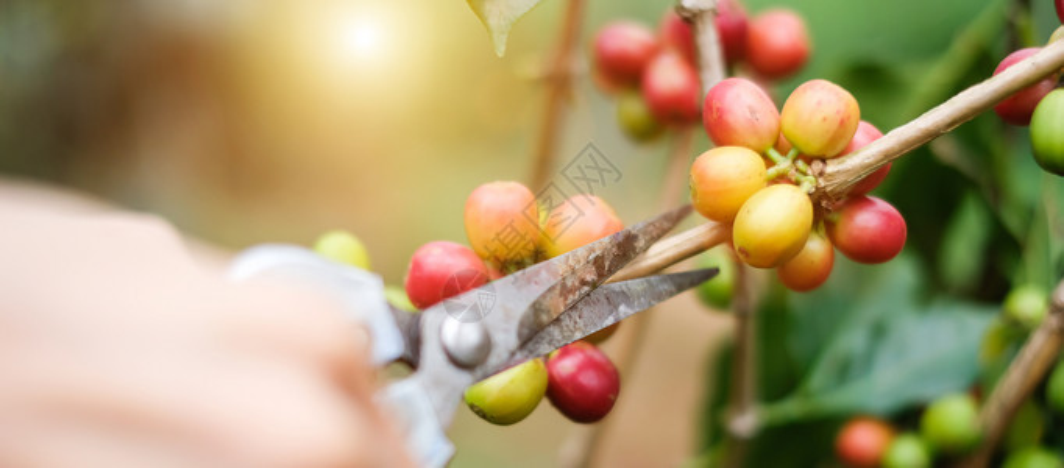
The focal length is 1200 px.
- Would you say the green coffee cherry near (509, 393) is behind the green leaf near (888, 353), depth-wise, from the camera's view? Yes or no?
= no
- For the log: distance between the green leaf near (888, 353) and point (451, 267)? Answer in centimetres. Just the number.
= 17
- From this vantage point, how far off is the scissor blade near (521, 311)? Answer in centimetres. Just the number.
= 22
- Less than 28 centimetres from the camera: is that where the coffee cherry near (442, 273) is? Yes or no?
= yes
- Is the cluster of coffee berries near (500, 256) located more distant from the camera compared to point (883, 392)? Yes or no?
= no
